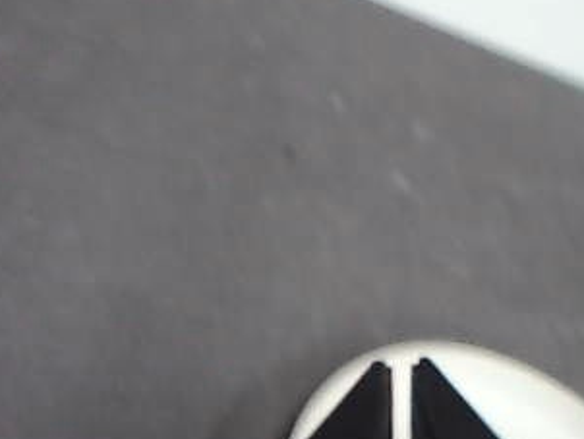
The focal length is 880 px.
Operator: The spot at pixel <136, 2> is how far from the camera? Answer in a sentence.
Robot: The depth of the spot at pixel <136, 2> is 607mm.
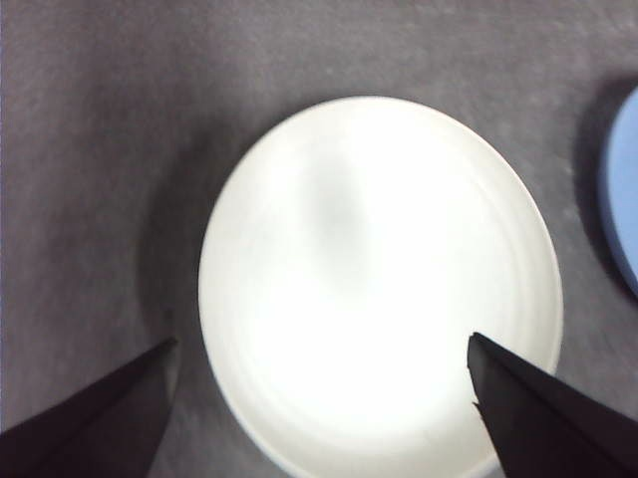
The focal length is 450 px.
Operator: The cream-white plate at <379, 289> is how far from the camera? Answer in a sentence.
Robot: The depth of the cream-white plate at <379, 289> is 260mm.
